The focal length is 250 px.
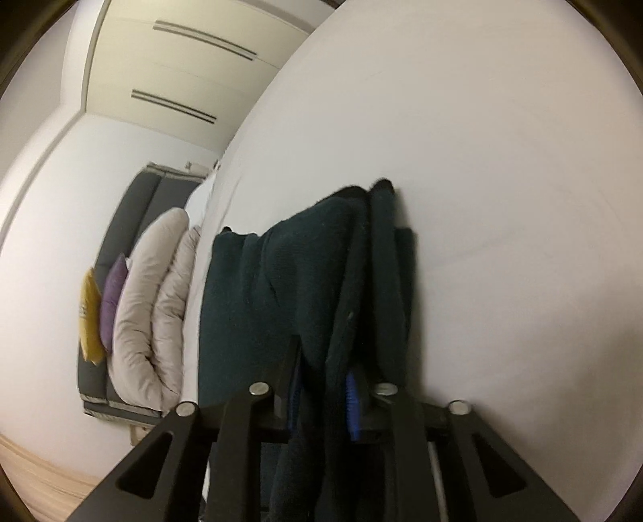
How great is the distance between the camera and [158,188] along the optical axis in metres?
1.480

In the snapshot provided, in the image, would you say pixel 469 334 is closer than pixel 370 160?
Yes

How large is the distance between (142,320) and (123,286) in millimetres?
209

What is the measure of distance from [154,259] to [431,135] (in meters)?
0.971

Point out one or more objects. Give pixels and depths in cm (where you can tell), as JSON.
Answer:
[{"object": "beige duvet", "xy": [153, 305], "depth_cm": 75.4}, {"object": "sheet", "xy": [482, 161], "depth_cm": 9.6}, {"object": "garment", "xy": [306, 281]}]

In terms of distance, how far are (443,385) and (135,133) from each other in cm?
256.0

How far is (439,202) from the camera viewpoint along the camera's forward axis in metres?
0.116

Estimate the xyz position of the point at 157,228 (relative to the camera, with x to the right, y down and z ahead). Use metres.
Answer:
(-0.681, -0.194, 0.849)

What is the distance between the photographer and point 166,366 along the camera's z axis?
0.672 m

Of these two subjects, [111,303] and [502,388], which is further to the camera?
[111,303]

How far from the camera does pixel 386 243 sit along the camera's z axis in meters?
0.127

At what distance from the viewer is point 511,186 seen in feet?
0.269

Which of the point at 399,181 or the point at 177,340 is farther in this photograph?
the point at 177,340

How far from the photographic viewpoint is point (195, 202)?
1256 millimetres

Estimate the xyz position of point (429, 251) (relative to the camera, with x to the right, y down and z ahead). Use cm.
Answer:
(5.5, -1.2, 11.7)

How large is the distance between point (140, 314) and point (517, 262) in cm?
95.5

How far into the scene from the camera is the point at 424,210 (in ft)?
0.408

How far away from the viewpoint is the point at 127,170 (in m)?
1.436
